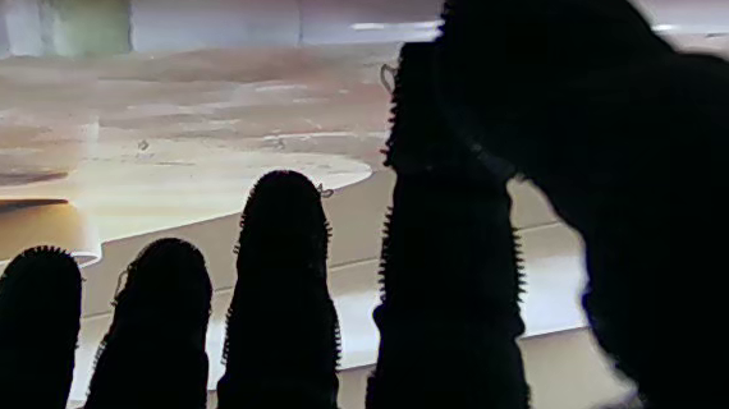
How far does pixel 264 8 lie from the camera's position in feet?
0.320

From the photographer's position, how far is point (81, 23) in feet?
0.289

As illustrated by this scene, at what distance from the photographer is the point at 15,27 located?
0.280ft

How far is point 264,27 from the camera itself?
99 millimetres

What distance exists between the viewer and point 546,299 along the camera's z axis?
0.598 m

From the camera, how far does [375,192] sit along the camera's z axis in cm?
61.5
